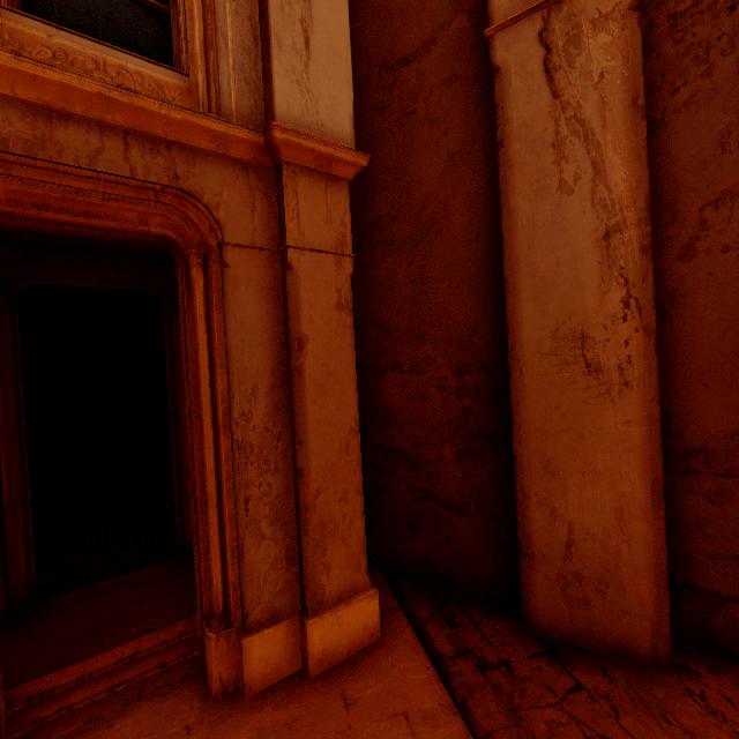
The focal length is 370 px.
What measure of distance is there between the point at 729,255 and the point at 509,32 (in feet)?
9.15

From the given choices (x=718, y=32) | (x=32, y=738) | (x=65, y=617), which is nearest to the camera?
(x=32, y=738)

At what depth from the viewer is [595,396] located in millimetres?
3205

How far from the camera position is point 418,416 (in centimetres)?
443

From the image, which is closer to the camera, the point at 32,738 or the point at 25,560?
the point at 32,738

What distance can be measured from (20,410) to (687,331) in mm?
6765

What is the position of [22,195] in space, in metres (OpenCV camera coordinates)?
(-2.34, -1.17, 2.49)

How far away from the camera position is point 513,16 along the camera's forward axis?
3.40m

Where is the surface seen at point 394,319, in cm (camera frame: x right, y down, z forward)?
(30, -62, 454)

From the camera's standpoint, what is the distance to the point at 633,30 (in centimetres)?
300

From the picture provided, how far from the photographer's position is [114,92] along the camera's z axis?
8.21 ft

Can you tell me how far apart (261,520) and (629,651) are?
3.33 meters

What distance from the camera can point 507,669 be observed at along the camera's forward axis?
124 inches

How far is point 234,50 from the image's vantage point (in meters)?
3.11

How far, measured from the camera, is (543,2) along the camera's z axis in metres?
3.28

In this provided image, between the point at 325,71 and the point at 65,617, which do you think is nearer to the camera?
the point at 325,71

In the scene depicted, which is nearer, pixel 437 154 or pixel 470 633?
pixel 470 633

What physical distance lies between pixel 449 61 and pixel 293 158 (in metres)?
2.39

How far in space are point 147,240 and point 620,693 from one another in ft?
17.2

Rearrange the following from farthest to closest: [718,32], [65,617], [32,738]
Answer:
[65,617] > [718,32] > [32,738]

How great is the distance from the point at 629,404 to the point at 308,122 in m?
3.66

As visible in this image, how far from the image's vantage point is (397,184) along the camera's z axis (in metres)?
4.45

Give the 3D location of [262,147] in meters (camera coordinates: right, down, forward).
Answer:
(-0.90, -1.88, 3.12)
